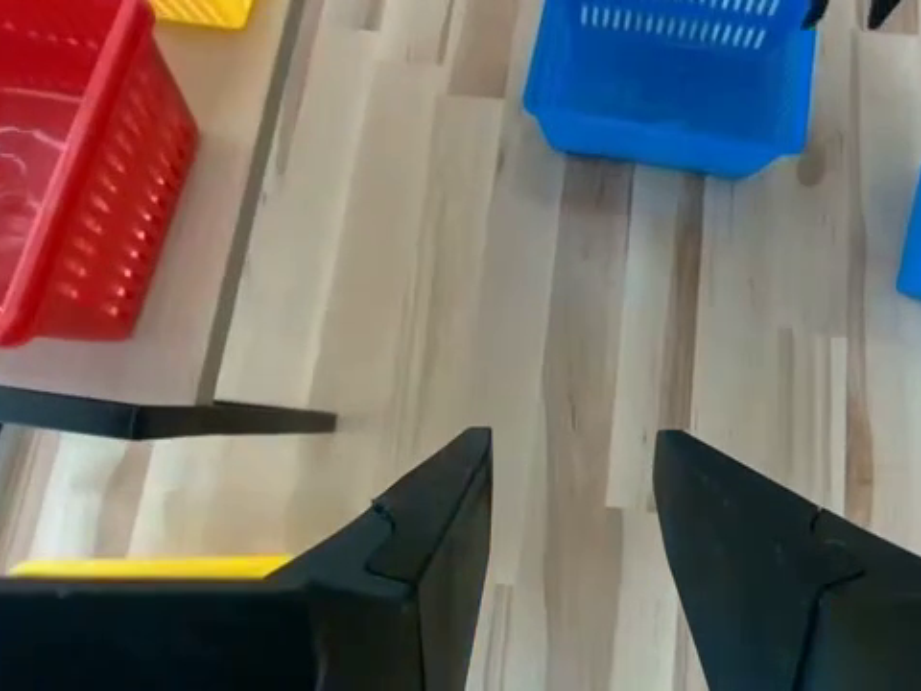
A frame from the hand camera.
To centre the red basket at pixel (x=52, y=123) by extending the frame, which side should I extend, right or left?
left
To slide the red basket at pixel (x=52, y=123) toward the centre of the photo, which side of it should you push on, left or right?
left
